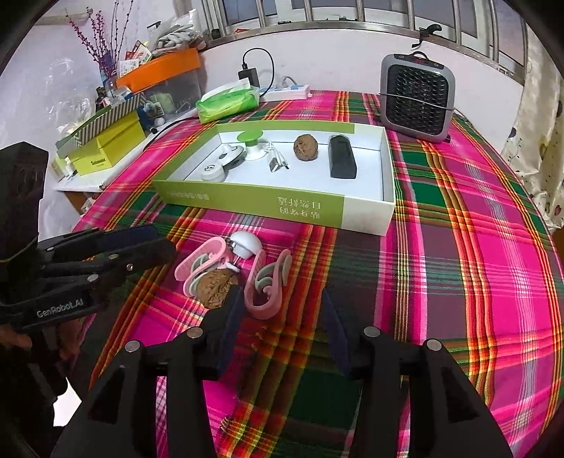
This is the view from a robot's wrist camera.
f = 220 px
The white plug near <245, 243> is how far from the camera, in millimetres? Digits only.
151

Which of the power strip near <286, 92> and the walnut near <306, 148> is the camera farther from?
power strip

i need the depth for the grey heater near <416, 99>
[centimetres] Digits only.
21.7

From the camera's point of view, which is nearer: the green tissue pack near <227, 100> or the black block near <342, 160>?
black block

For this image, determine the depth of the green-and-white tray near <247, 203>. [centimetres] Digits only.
18.2

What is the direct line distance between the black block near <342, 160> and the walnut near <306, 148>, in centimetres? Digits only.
4.7

